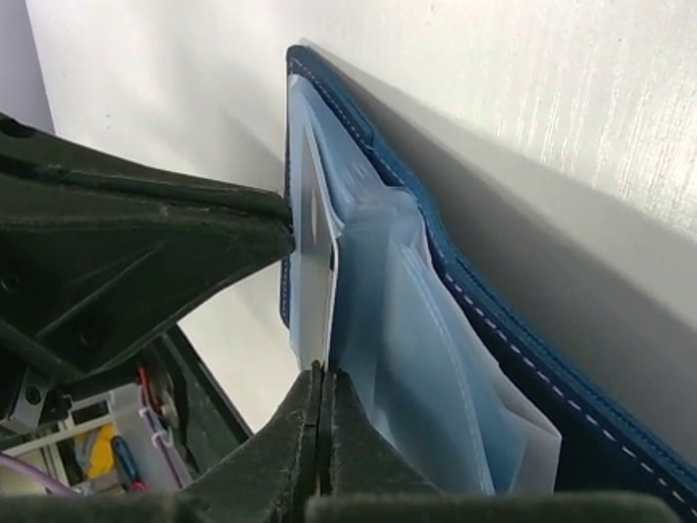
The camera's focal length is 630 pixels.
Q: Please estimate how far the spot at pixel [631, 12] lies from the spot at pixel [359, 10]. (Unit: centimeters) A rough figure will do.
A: Approximately 7 centimeters.
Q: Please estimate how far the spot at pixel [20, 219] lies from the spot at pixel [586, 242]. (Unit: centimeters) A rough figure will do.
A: Approximately 13 centimeters.
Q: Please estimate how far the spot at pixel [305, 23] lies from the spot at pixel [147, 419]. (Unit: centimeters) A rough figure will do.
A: Approximately 49 centimeters.
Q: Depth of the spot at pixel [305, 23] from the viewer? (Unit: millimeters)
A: It's about 173 millimeters away.
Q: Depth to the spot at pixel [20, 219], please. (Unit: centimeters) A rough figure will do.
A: I'd say 15 centimeters.
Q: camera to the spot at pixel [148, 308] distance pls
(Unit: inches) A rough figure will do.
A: About 8 inches.
